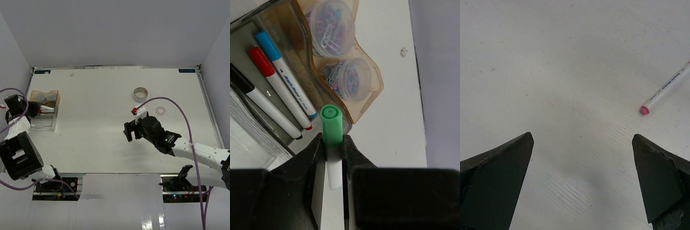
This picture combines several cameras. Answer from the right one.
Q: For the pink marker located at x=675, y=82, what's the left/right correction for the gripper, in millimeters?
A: right by 116
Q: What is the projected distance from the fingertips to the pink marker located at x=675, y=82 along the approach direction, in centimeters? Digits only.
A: 11
